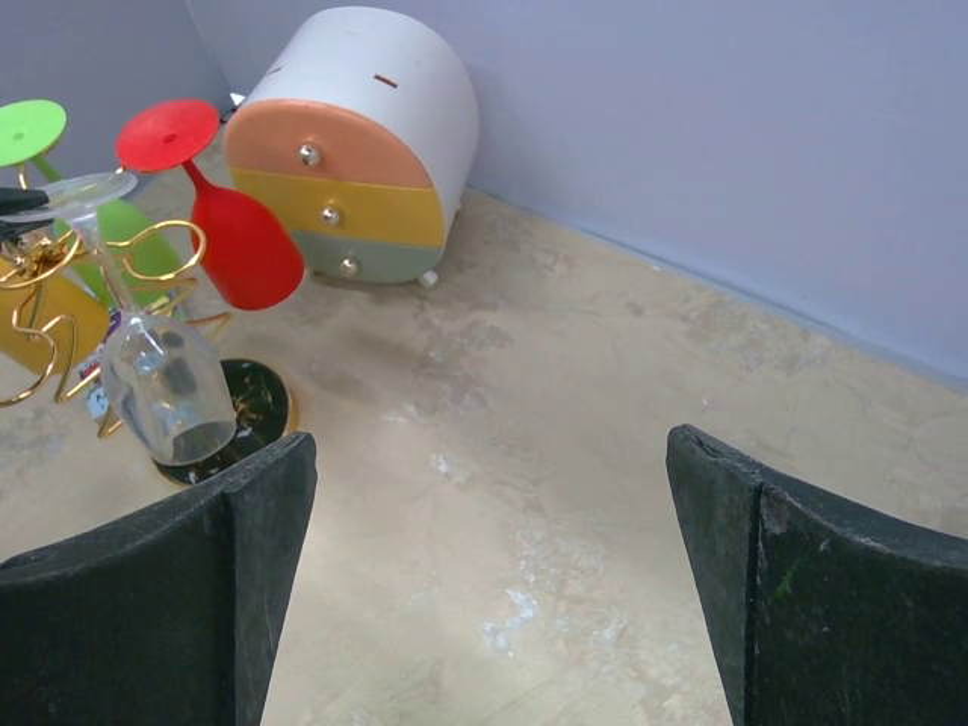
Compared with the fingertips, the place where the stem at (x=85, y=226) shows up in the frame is higher.
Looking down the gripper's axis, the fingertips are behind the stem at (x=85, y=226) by 18.7 cm.
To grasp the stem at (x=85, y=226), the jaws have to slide left.
